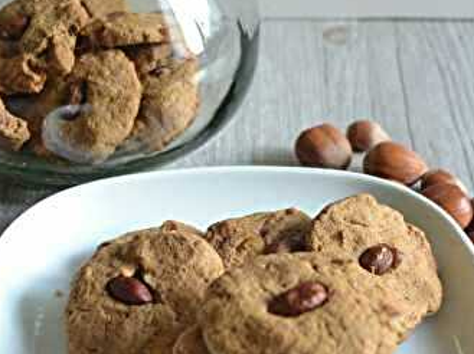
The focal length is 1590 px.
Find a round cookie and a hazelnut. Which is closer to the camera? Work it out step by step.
Round cookie: pixel (306, 336), depth ≈ 41.4 cm
Hazelnut: pixel (395, 163), depth ≈ 57.9 cm
Comparison: 41.4 < 57.9
Closer to the camera: round cookie
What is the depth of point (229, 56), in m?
0.576
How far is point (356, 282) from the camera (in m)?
0.437
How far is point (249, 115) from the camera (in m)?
0.641
